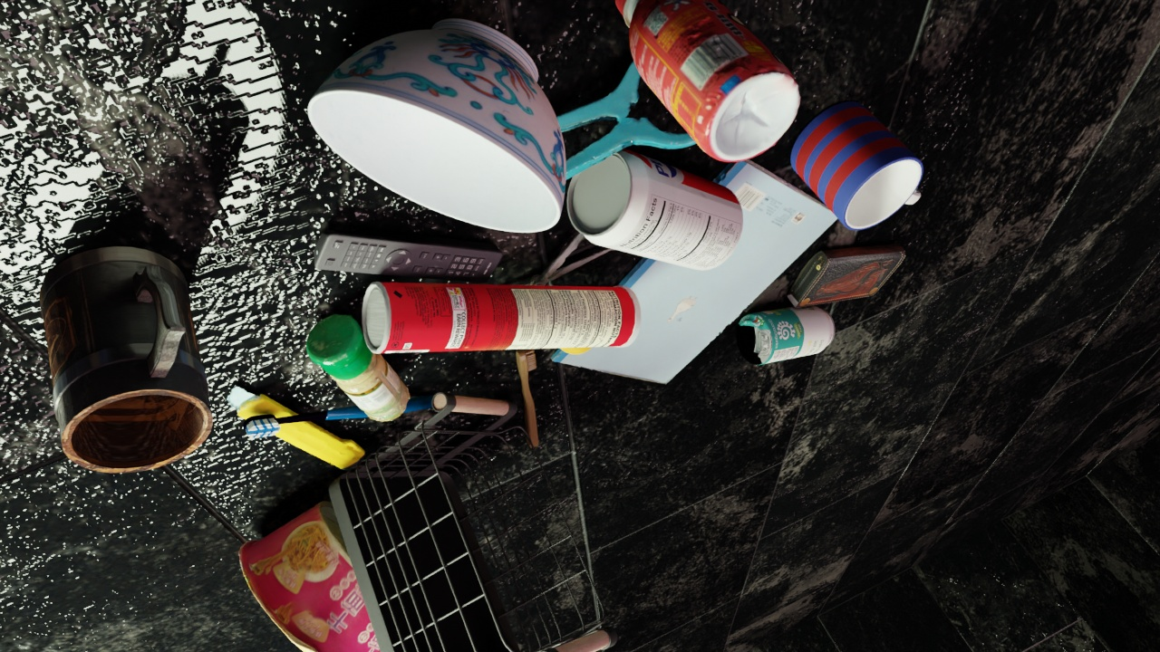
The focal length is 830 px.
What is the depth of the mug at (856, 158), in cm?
69.6
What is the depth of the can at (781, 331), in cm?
88.6
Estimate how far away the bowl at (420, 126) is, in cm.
45.9
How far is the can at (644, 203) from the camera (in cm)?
62.3
